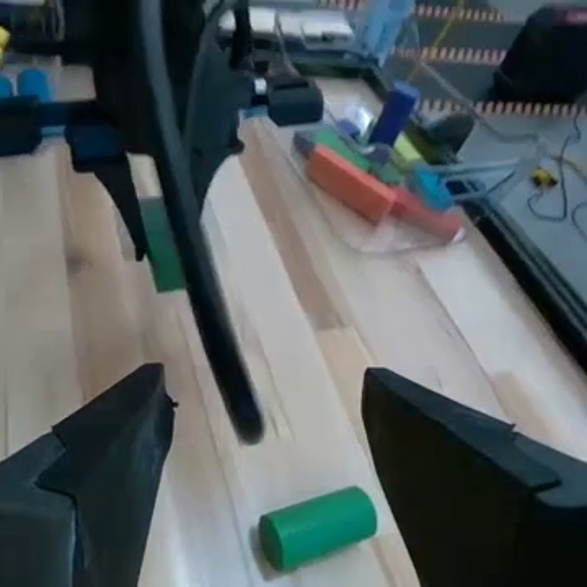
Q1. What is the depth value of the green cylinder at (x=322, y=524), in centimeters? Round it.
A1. 29 cm.

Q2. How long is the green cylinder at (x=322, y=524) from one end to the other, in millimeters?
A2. 66 mm.

